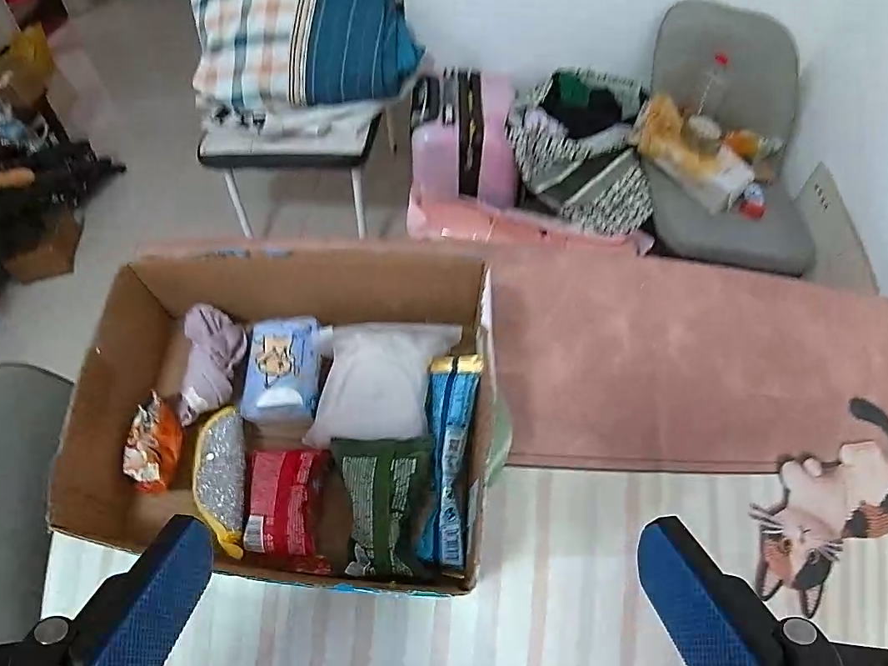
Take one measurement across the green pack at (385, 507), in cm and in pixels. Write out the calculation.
Real size ≈ 10.9 cm
Edge pixels: (381, 440), (390, 581)
Size in the image = √((390 - 381)² + (581 - 440)²) = 141 px
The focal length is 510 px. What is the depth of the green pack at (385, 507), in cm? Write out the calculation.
Distance from the camera = focal length · real size / size in the image = 510 · 10.9 / 141 = 39.4 cm
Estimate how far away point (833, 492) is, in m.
0.401
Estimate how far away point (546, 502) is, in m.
0.425
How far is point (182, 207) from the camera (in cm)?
157.3
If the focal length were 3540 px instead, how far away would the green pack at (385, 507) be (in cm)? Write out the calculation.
Distance from the camera = focal length · real size / size in the image = 3540 · 10.9 / 141 = 273.7 cm
